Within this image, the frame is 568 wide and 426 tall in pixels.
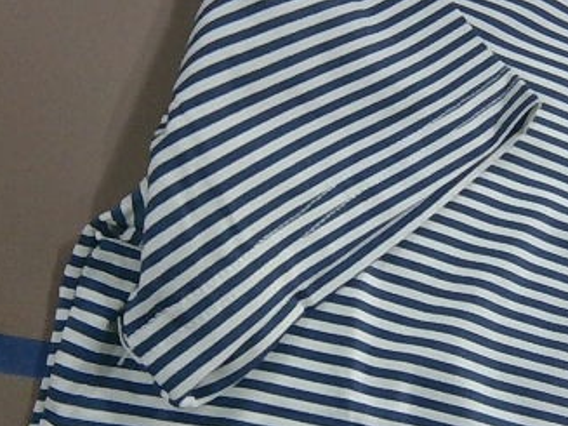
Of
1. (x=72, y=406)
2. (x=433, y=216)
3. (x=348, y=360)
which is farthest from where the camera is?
(x=433, y=216)

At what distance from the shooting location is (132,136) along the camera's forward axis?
0.816 ft

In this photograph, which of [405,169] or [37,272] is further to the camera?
[405,169]

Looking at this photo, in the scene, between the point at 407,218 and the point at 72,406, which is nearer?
the point at 72,406

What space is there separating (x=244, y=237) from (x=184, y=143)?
32 mm

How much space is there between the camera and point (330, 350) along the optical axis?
0.250m

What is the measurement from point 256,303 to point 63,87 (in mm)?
84

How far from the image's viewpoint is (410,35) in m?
0.278

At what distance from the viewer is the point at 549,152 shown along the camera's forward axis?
292 millimetres

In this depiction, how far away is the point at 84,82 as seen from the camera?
0.247 metres

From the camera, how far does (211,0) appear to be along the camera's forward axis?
0.260 meters

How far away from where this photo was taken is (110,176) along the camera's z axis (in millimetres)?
244

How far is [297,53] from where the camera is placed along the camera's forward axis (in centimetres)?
26.3

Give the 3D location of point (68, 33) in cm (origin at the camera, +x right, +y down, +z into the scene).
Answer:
(-6.3, -5.3, 24.9)

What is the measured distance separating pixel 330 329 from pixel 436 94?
0.295ft

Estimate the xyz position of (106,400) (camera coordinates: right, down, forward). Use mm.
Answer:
(-48, 51, 228)

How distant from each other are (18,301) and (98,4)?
0.302 feet

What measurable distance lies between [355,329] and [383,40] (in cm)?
9.8

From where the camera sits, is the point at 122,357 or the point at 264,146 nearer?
the point at 122,357

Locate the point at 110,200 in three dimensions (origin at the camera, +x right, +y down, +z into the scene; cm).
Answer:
(-5.0, -0.3, 24.2)

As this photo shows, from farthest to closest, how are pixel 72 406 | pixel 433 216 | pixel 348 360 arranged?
pixel 433 216, pixel 348 360, pixel 72 406

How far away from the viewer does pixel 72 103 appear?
24.5cm

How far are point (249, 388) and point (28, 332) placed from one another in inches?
2.46
